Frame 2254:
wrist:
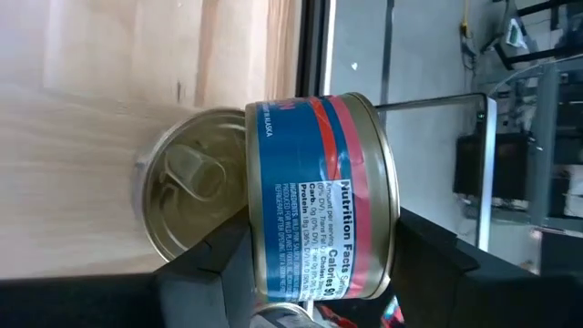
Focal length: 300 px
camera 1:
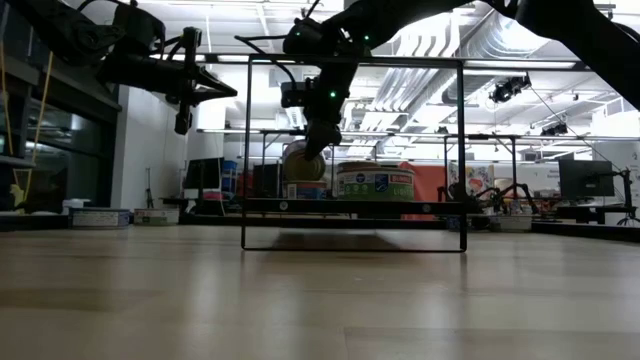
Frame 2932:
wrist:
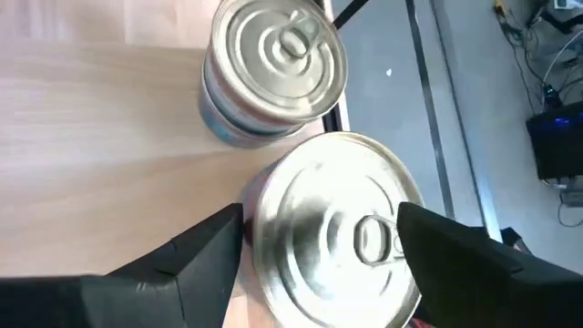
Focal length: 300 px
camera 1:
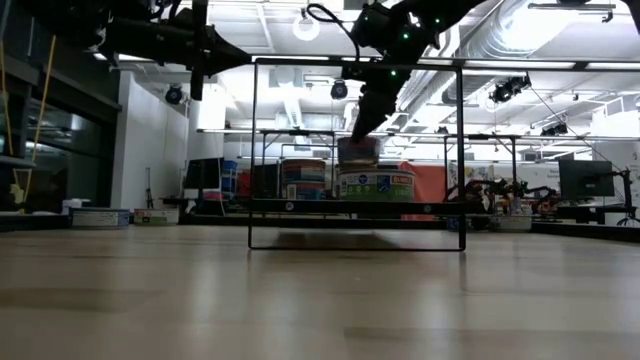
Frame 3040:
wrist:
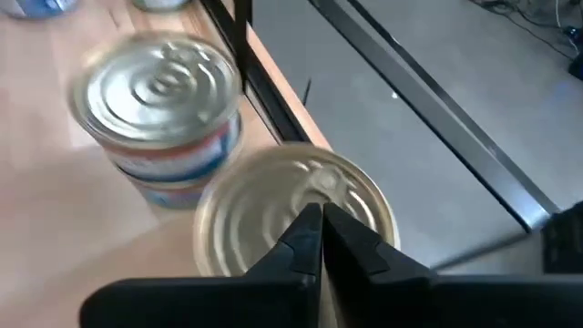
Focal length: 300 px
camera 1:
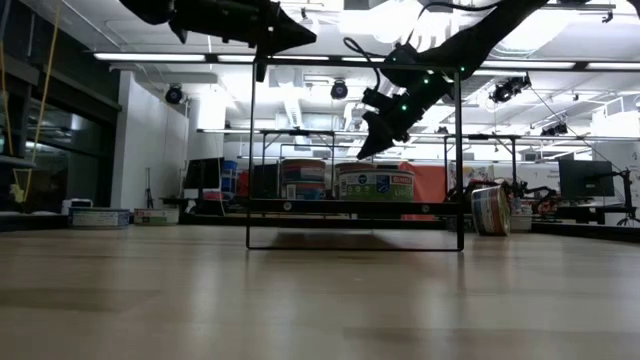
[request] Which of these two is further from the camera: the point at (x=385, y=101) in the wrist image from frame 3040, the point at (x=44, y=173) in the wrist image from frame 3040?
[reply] The point at (x=385, y=101) in the wrist image from frame 3040
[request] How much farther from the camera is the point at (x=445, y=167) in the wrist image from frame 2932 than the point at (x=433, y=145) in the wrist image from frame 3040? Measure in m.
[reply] 0.226 m
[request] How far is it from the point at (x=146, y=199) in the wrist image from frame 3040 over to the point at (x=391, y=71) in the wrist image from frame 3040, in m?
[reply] 1.699 m
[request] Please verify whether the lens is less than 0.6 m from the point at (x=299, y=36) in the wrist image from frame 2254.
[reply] Yep
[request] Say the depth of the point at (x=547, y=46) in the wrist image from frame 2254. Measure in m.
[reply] 2.831 m
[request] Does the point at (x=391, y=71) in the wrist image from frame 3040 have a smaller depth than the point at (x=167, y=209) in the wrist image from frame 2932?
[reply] Nope
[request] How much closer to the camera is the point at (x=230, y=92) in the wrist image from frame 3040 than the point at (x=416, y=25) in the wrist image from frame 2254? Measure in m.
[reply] 1.772 m
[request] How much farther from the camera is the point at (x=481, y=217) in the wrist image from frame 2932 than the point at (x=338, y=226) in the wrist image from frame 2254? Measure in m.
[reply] 1.678 m
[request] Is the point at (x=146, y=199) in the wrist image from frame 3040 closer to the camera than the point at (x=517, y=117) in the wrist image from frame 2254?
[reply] Yep
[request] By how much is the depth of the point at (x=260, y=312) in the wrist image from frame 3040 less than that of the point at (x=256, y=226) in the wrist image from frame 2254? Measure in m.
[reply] 0.049 m
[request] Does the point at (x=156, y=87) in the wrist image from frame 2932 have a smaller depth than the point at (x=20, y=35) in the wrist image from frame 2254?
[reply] Nope
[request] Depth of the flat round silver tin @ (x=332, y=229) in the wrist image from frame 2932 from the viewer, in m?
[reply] 0.126 m
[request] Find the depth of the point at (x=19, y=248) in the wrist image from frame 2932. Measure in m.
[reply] 0.169 m
